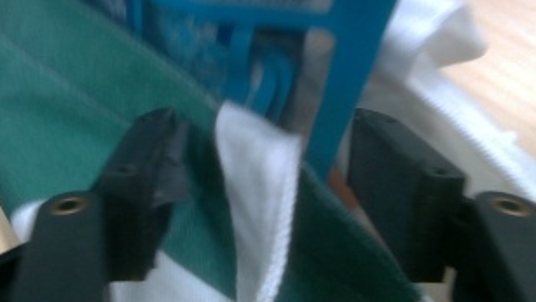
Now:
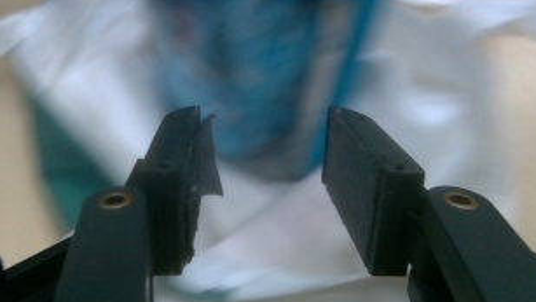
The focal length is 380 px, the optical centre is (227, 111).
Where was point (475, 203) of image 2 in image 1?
on the gripper
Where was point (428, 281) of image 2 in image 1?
on the gripper
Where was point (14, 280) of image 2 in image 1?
on the gripper
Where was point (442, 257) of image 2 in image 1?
on the gripper
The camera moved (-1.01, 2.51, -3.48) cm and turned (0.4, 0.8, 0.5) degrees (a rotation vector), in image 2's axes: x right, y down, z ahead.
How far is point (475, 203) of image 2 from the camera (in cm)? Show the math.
In image 1: it moves with the camera, so can't triangulate
Depth ≈ 6.8 cm
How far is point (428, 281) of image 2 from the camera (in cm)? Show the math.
In image 1: it moves with the camera, so can't triangulate
Depth ≈ 6.8 cm
